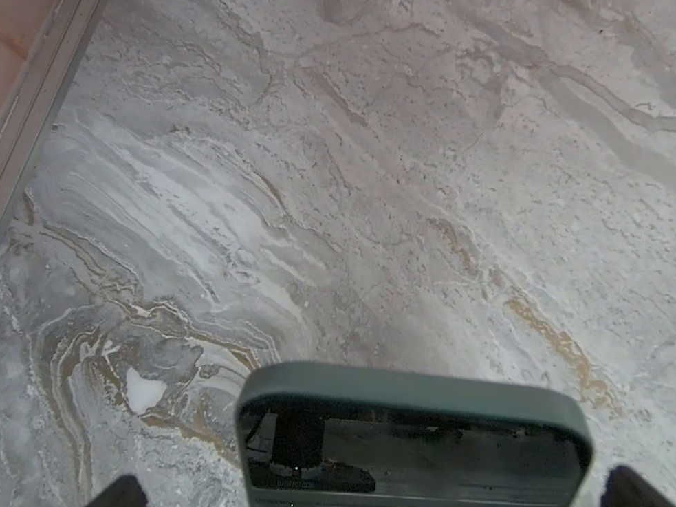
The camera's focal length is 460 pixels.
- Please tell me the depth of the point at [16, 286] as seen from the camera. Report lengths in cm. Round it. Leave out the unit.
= 25
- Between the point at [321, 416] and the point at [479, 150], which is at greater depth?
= point at [479, 150]
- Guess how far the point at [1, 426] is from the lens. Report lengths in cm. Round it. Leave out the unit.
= 25
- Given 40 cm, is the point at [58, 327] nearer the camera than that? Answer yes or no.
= yes
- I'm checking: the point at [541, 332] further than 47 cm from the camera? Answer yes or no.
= no
